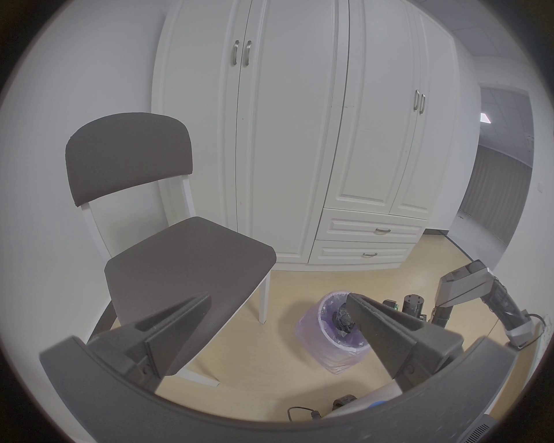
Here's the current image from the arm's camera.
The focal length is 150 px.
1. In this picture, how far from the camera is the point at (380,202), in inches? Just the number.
26.3
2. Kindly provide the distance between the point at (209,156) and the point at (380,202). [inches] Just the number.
32.7
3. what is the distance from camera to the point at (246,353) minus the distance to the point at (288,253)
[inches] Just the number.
-13.5
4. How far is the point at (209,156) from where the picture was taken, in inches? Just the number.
21.8
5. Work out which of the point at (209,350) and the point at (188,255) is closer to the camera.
point at (188,255)
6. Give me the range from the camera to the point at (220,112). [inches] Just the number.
18.4
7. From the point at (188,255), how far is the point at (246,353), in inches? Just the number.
18.7
